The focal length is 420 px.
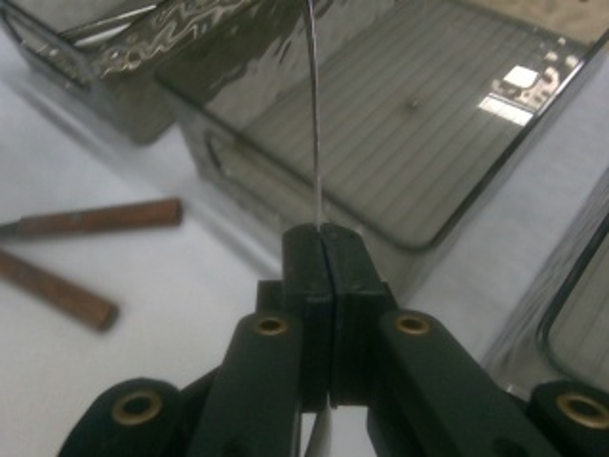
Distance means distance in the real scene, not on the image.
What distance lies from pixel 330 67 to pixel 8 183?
233mm

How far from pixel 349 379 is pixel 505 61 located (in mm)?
293

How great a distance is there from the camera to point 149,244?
0.768 ft

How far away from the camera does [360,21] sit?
310 millimetres

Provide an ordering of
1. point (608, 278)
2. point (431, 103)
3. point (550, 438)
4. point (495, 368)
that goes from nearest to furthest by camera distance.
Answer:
point (550, 438) → point (495, 368) → point (608, 278) → point (431, 103)

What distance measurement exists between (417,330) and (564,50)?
0.314 m

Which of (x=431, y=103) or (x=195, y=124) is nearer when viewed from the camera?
(x=195, y=124)

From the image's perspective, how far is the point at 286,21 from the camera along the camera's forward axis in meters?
0.247

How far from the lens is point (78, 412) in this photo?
19.0 cm

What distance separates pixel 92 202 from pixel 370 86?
199 millimetres

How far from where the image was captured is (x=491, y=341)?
20.2 centimetres

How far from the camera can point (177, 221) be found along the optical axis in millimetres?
237

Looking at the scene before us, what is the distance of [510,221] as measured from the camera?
234 millimetres

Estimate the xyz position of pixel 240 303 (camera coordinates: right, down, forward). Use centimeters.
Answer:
(-3.4, 3.9, 21.5)

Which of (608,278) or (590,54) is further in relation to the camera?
(608,278)

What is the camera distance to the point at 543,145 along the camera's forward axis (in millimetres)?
260

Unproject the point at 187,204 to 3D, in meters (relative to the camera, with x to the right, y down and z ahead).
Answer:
(-0.071, -0.014, 0.247)

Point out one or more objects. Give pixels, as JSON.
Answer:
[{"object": "blade", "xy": [316, 141]}]
